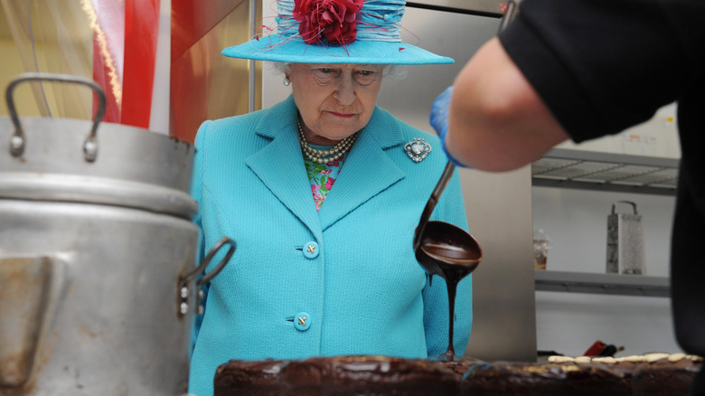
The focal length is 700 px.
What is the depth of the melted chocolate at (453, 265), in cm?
137.6
